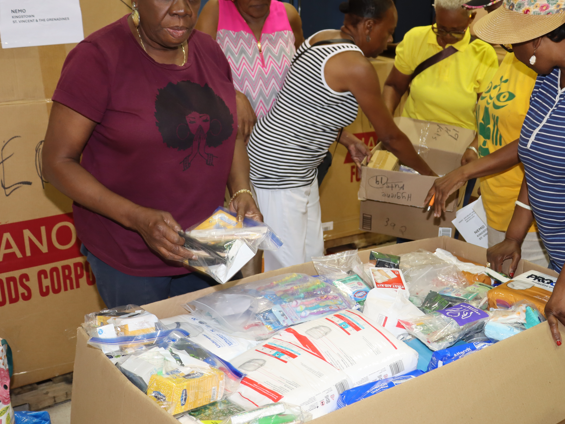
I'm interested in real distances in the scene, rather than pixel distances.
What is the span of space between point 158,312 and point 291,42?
1770mm

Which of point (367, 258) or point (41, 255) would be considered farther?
point (41, 255)

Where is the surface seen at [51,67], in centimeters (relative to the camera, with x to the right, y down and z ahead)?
(-83, -52, 230)

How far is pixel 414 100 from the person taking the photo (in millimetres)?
2830

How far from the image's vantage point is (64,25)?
2283mm

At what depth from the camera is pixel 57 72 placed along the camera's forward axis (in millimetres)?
2305

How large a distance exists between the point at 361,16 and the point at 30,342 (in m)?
1.76

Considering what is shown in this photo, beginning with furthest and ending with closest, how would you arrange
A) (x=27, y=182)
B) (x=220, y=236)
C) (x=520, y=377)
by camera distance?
(x=27, y=182) > (x=220, y=236) > (x=520, y=377)

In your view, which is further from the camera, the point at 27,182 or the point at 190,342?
the point at 27,182

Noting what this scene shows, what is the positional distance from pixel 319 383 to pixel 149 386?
0.28 m

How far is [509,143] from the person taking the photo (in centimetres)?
185

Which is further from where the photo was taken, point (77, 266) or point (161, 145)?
point (77, 266)

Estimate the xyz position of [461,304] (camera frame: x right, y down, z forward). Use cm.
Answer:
(38, 20, 126)

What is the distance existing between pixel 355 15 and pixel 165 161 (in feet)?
3.59

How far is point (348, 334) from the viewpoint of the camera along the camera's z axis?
43.5 inches

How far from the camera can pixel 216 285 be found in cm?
148

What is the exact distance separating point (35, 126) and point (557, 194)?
181 centimetres

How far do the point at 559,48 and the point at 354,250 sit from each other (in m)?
0.97

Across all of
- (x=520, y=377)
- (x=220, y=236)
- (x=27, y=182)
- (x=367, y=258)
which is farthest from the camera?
(x=27, y=182)

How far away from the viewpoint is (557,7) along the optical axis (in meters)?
1.27

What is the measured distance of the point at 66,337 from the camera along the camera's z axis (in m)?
2.47

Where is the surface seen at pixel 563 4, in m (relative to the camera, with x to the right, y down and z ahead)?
(0.61, -0.45, 1.27)

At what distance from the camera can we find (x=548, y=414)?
3.51 feet
